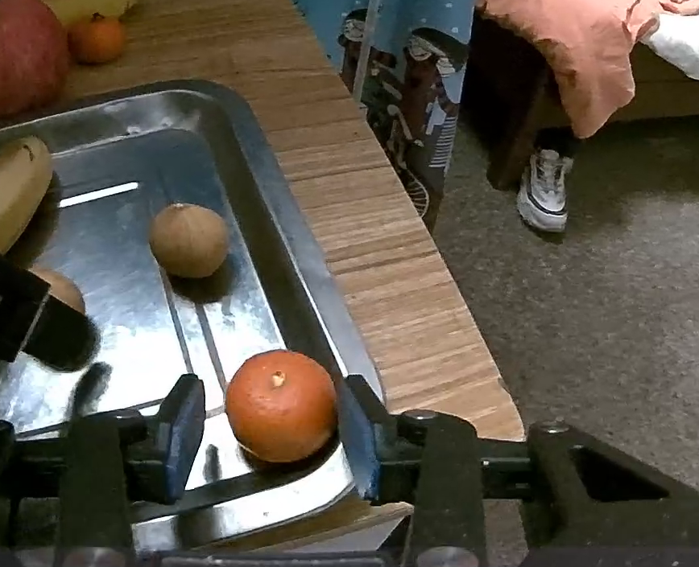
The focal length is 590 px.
Which is at a greater distance from the camera, point column 440, row 182 or point column 573, row 375? Answer: Point column 573, row 375.
Depth estimate for point column 291, row 119, please. In centimetres, please. Answer: Roughly 27.2 cm.
Compute the depth of point column 441, row 343 in camera coordinates. In centimetres, please. Answer: Roughly 20.6 cm.
If you measured straight from point column 291, row 119 to point column 98, row 152 with a ruler, what would you get? In centimetres, please. Answer: Roughly 9.0 cm.
What depth does the camera see point column 288, row 468 at? In centimetres, please. Answer: Roughly 16.8 cm.
the depth at point column 98, row 152? In centimetres, please. Answer: Roughly 24.6 cm.
Depth estimate for point column 194, row 88, please. In centimetres, please. Answer: Roughly 25.9 cm.
